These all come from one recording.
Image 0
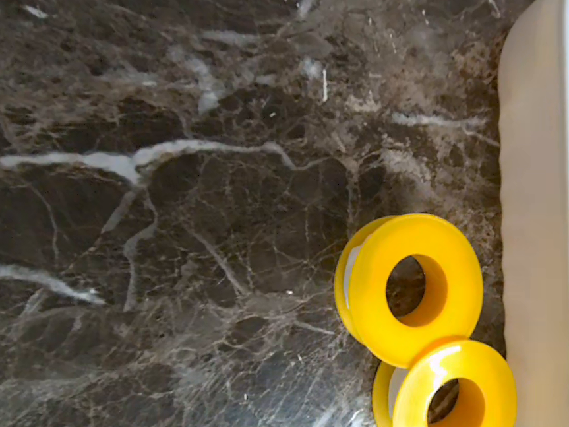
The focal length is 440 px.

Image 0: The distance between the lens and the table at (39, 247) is 18.2 cm.
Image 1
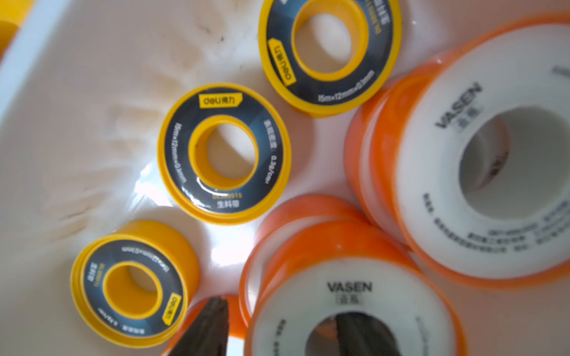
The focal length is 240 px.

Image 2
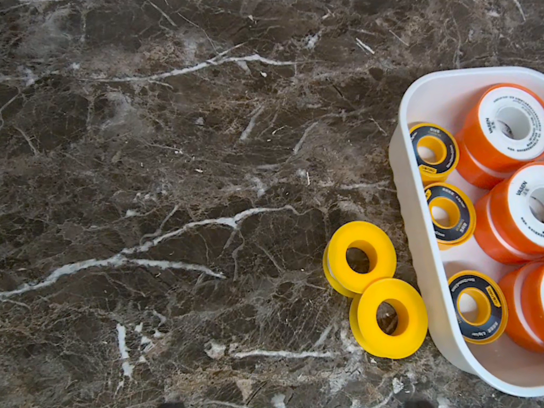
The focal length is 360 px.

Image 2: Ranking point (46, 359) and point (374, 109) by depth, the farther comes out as point (374, 109).
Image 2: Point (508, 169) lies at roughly 31.0 cm from the camera.
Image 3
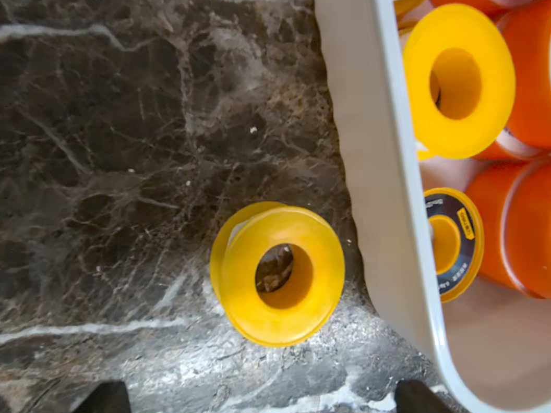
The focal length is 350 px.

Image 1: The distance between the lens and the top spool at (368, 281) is 7.7 cm.
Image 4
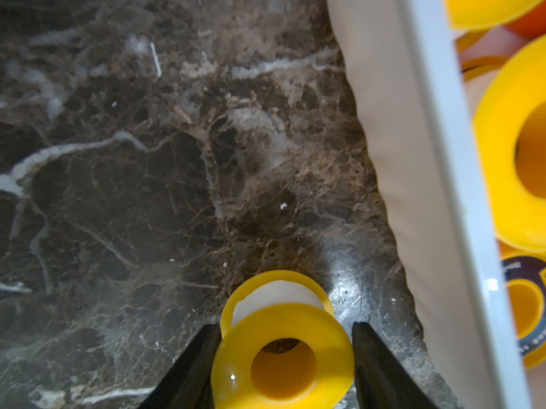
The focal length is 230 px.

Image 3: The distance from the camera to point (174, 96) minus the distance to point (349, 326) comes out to -3.9 cm.
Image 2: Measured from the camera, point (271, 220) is 32.8 cm away.
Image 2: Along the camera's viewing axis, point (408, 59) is 39.5 cm out.
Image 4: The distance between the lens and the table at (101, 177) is 10.7 cm.
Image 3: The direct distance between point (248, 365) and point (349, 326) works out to 5.8 cm.
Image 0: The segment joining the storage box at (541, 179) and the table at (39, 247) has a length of 18.4 cm.
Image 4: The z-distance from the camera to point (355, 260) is 11.3 cm.
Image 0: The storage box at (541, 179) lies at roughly 15.2 cm from the camera.
